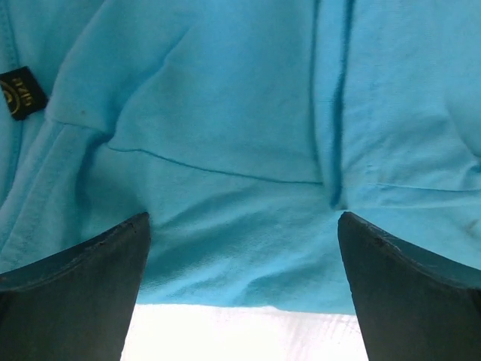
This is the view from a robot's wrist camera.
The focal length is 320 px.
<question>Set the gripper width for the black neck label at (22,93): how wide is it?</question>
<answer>1.3 cm</answer>
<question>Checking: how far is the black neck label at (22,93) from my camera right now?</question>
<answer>12.5 cm</answer>
